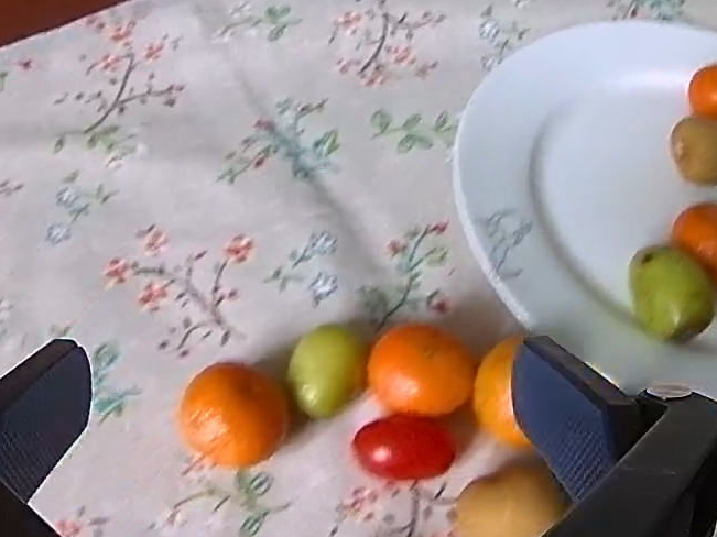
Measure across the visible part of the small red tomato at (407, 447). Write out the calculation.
Actual size ≈ 3.1 cm
Opposite edges: (352, 447), (455, 447)
Size in pixels = 455 - 352 = 103 px
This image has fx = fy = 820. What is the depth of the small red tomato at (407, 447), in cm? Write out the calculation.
Distance from the camera = focal length · actual size / size in pixels = 820 · 3.1 / 103 = 24.7 cm
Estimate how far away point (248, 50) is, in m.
0.363
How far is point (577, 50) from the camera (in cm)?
35.1
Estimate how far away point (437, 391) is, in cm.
23.6
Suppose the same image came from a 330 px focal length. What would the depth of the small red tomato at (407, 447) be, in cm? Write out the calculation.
Distance from the camera = focal length · actual size / size in pixels = 330 · 3.1 / 103 = 9.9 cm
